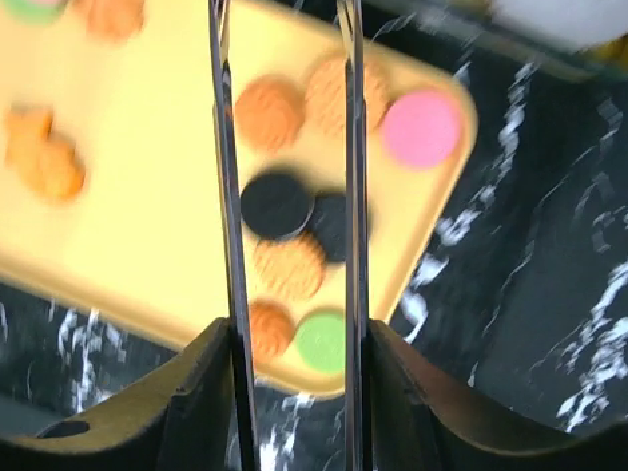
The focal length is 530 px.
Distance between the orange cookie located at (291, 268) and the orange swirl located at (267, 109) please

Approx. 95 mm

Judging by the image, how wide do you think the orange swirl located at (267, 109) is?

Approx. 41 mm

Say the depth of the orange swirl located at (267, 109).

Approx. 301 mm

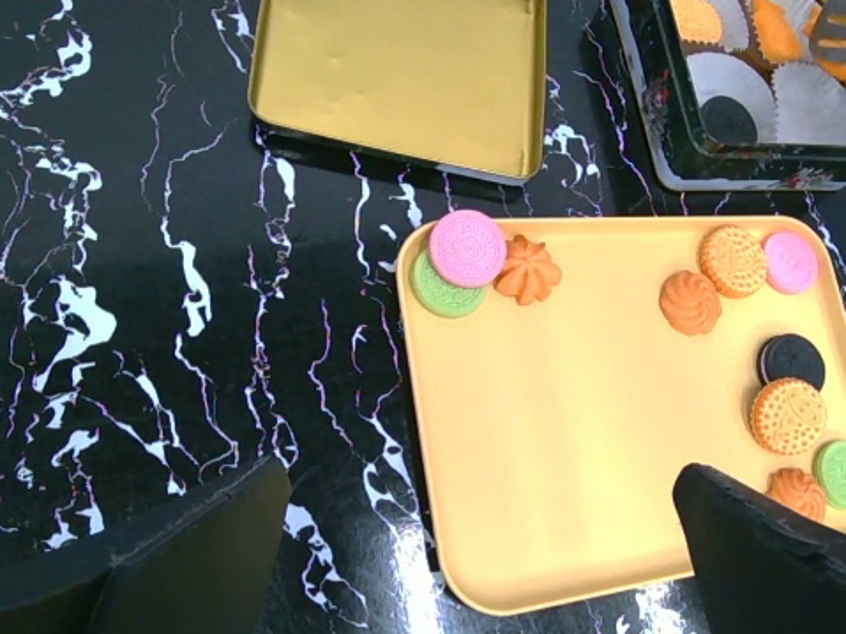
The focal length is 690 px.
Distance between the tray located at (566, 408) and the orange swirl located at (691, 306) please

Approx. 107 mm

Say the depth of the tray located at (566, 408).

Approx. 401 mm

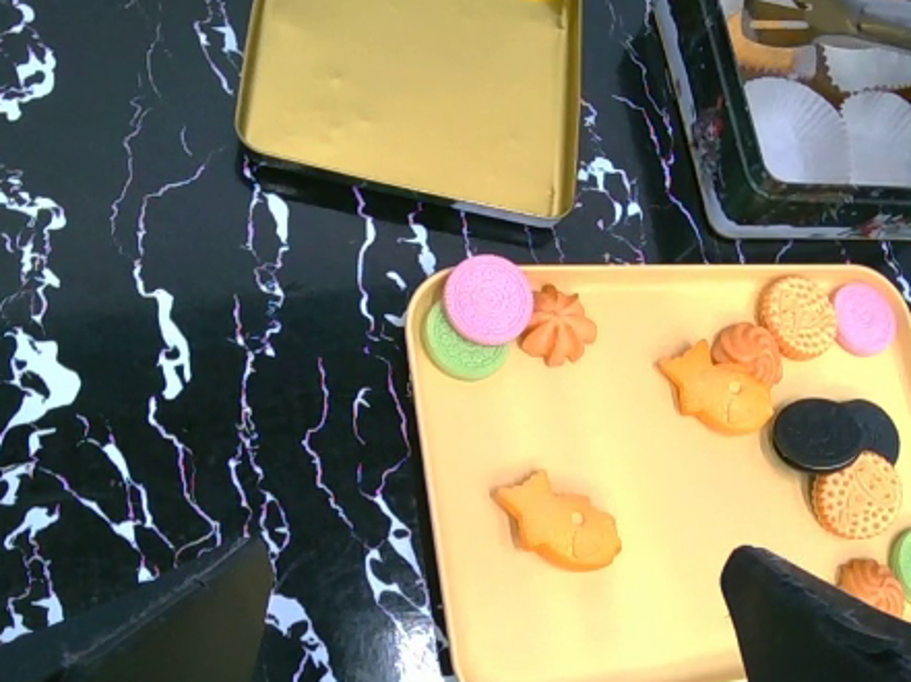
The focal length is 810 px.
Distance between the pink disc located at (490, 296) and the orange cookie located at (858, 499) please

Approx. 222 mm

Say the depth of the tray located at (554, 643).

Approx. 376 mm

